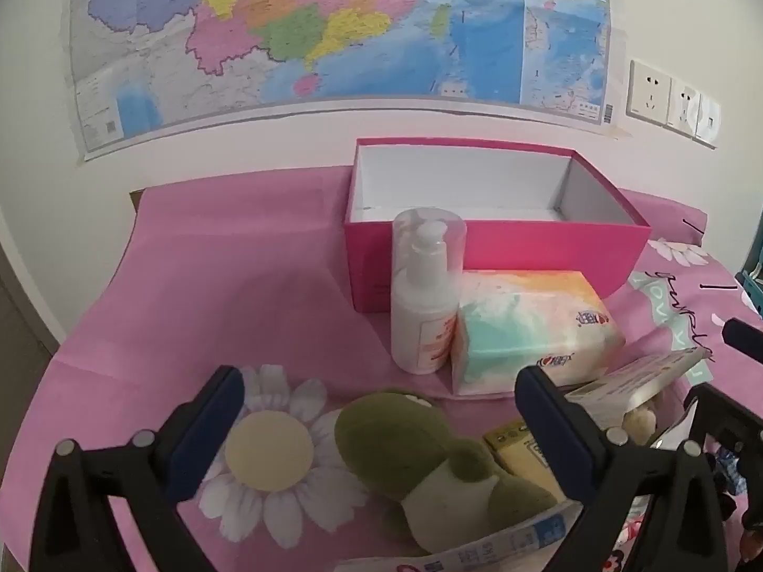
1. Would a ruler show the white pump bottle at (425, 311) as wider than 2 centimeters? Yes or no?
Yes.
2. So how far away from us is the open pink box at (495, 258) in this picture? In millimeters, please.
Around 238 millimeters.
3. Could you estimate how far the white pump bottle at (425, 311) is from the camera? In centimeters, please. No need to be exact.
Around 19 centimeters.
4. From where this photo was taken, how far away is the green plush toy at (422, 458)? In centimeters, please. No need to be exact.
Around 13 centimeters.
